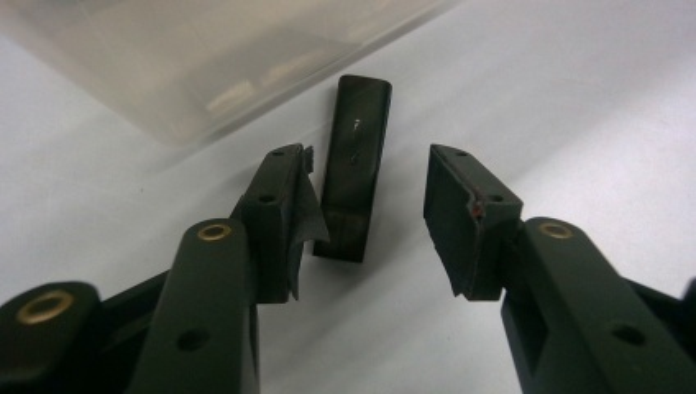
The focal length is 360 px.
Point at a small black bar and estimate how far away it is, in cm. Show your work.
Location: (361, 112)
Opposite edges: (339, 258), (366, 77)
Apparent span = √((366 - 339)² + (258 - 77)²) = 183 px
Actual span ≈ 5.7 cm
Distance = focal length × actual span / apparent span = 360 × 5.7 / 183 = 11.2 cm
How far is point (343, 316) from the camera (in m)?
0.11
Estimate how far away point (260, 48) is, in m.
0.13
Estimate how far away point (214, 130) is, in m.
0.12
